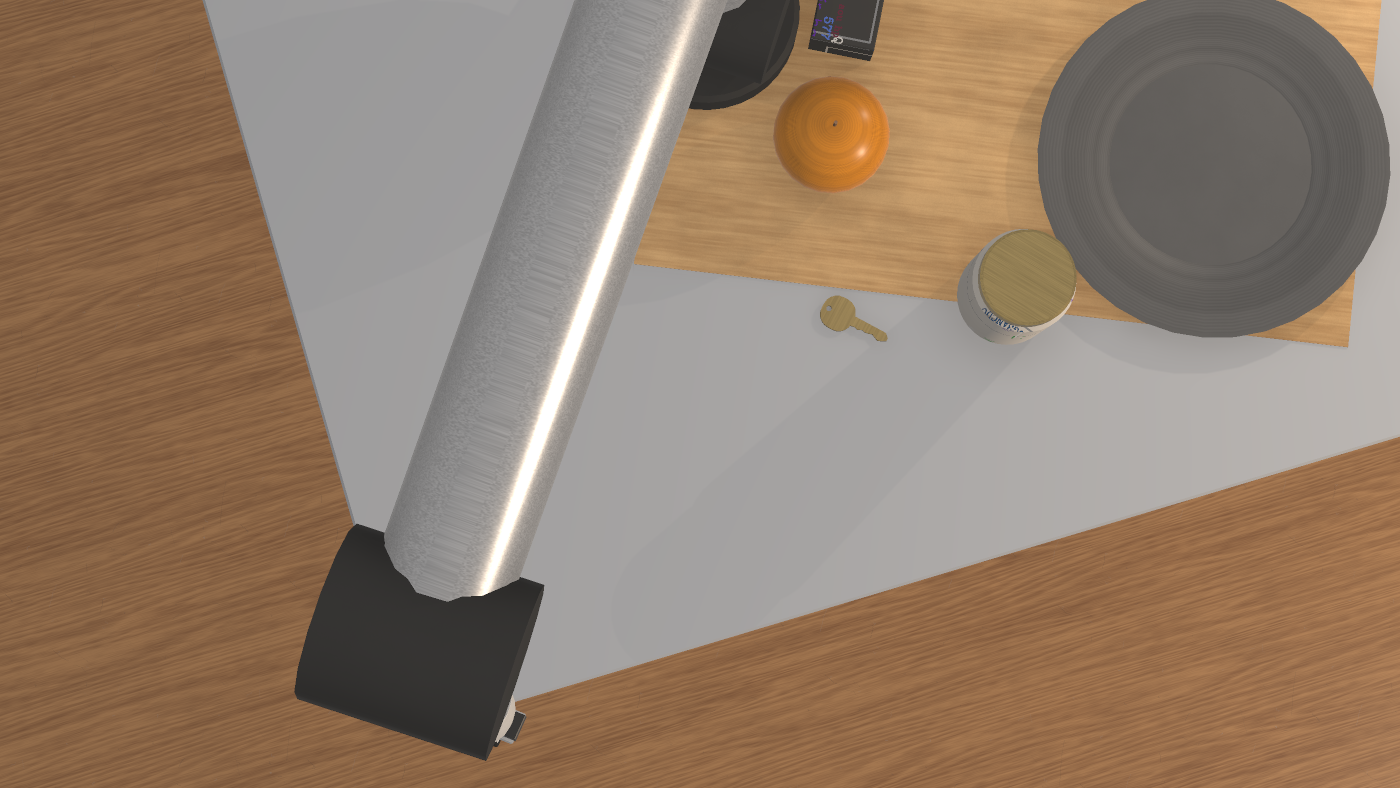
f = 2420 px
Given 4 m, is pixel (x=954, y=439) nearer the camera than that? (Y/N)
Y
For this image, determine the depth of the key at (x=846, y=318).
1.74 m
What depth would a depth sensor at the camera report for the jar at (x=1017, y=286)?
1.63 m
